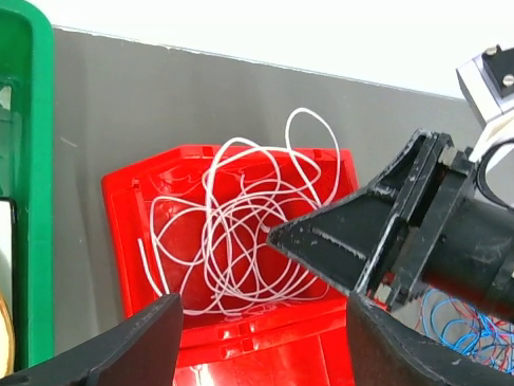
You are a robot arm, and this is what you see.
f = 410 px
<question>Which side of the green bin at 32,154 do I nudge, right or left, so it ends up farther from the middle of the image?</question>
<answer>right</answer>
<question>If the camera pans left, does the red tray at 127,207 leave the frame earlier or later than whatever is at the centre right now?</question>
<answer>later</answer>
